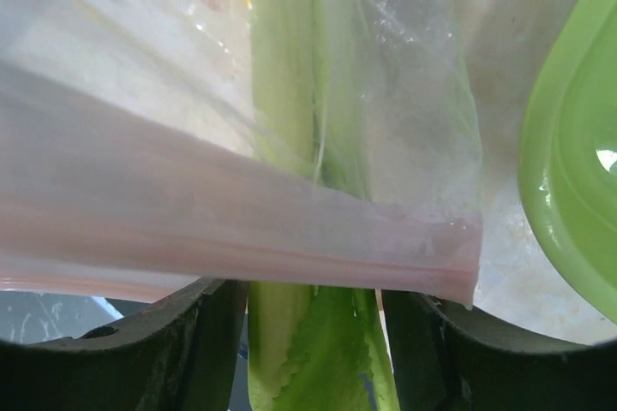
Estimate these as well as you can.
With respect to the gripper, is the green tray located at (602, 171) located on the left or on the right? Right.
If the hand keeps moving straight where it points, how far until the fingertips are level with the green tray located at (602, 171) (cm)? 4.0 cm.
